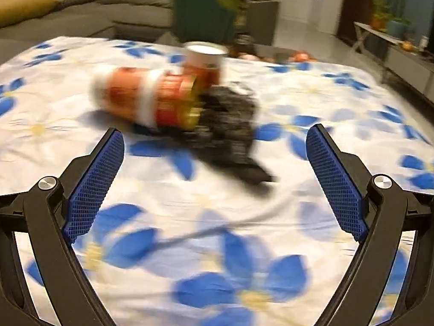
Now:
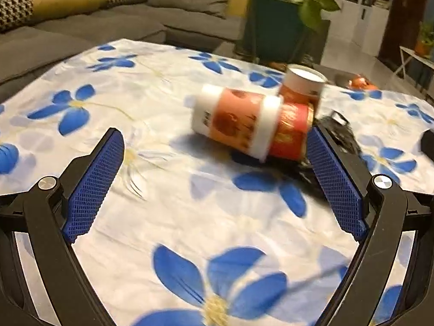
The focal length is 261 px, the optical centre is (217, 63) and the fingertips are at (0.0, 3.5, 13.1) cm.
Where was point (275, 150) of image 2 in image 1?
[160, 118]
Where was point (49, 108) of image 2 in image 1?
out of view
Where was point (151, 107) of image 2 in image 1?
[66, 91]
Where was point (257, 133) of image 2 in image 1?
[141, 103]
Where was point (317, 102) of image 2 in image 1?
[217, 75]
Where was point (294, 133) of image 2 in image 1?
[173, 101]
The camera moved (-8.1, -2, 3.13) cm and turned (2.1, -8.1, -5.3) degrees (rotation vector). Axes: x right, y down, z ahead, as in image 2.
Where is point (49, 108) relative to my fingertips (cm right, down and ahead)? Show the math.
Same point in image 1: out of view, so can't triangulate
Depth ~ 25.3 cm
Right of the camera ~ -19.4 cm
Down from the camera ~ 5.2 cm
Offset = (right, down, depth) - fingertips = (-19.4, 5.2, 25.3) - (0.0, 3.5, 13.1) = (-19.4, 1.7, 12.2) cm
Is that point where the fingertips would close? no
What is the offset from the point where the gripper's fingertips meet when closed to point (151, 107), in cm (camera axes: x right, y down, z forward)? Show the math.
Same point in image 1: (66, 91)
Lens distortion: too large to triangulate
Depth ~ 29.8 cm
Right of the camera ~ -7.8 cm
Down from the camera ~ 5.2 cm
Offset = (right, down, depth) - fingertips = (-7.8, 5.2, 29.8) - (0.0, 3.5, 13.1) = (-7.8, 1.7, 16.7) cm
Is that point where the fingertips would close? no
